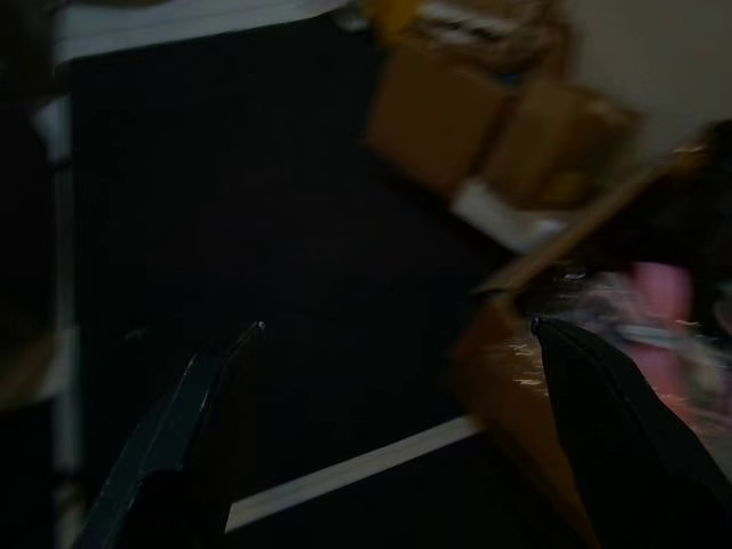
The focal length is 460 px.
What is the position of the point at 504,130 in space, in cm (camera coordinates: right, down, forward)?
(23.5, -23.6, 79.9)

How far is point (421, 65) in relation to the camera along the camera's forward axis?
0.846 m

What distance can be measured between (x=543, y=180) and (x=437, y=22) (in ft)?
1.133

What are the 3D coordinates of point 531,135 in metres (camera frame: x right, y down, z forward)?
(0.269, -0.218, 0.765)

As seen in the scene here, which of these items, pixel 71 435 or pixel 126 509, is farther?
pixel 71 435

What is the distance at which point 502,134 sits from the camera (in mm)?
804

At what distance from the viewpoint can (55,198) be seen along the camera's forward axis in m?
1.013

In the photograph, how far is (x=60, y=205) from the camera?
100.4 cm

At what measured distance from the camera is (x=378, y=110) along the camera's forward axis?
94.8 centimetres

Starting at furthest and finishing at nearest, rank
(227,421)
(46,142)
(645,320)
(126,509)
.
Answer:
(46,142) → (645,320) → (227,421) → (126,509)

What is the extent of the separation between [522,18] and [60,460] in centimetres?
104.6

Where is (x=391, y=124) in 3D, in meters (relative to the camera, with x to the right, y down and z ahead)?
(0.049, -0.289, 0.934)

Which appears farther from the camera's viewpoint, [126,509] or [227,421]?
[227,421]

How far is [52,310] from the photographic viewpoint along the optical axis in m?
0.871

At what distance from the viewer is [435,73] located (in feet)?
2.723

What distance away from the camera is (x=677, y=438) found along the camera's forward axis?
0.071 metres

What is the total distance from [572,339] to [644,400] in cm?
2.1

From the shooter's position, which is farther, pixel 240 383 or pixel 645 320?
pixel 645 320

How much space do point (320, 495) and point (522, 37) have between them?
82.7 cm

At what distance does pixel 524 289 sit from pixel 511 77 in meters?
0.451

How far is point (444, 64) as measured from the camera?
0.819 meters

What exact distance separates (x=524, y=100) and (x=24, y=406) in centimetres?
95.8

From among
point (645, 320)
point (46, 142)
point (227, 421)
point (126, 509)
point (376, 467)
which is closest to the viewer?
point (126, 509)
